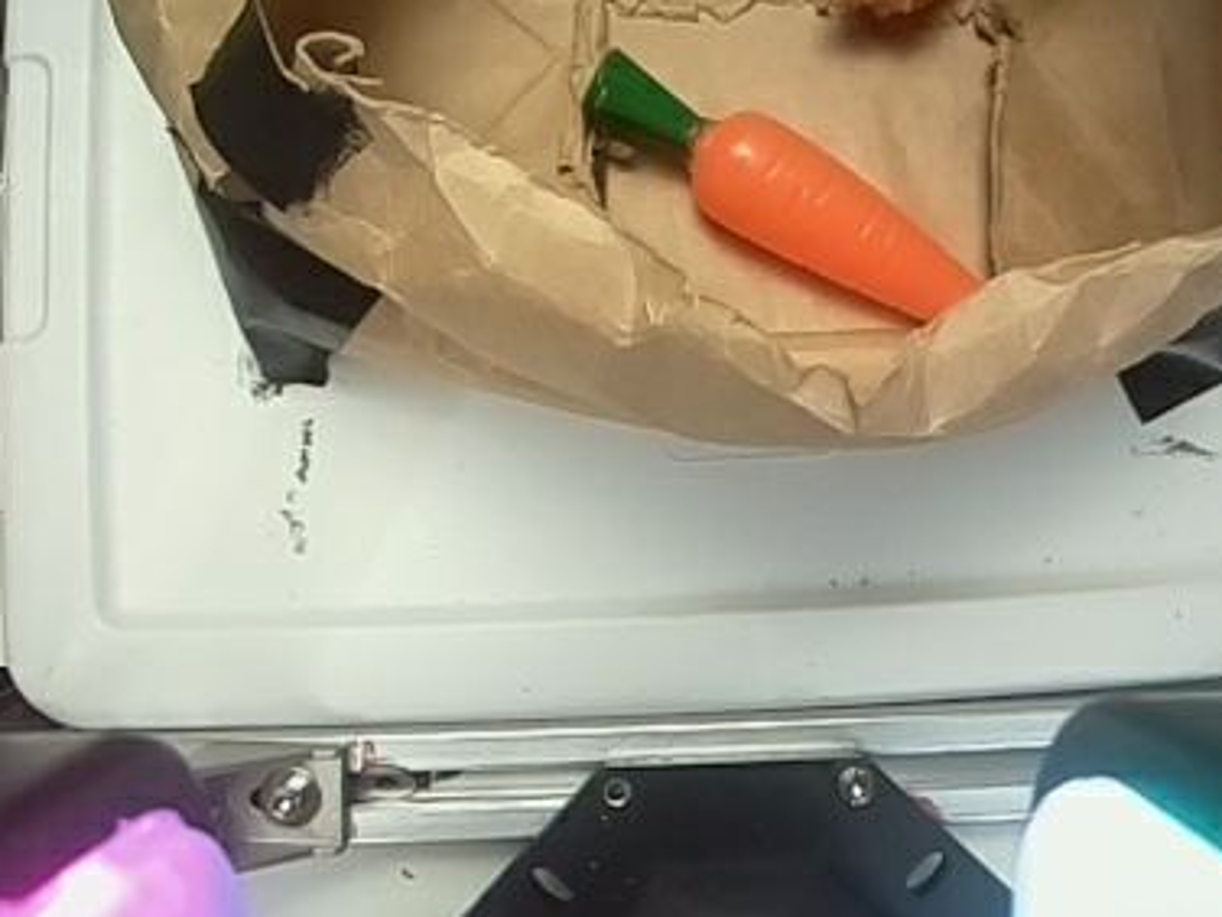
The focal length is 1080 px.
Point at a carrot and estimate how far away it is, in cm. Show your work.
Pixel: (788, 196)
Endpoints: (747, 240), (812, 142)
Size in pixels = √((812 - 747)² + (240 - 142)²) = 118 px
Physical size ≈ 3.0 cm
Distance = focal length × physical size / size in pixels = 1080 × 3.0 / 118 = 27.5 cm
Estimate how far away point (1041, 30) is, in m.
0.29
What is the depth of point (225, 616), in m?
0.30
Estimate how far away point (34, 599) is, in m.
0.30
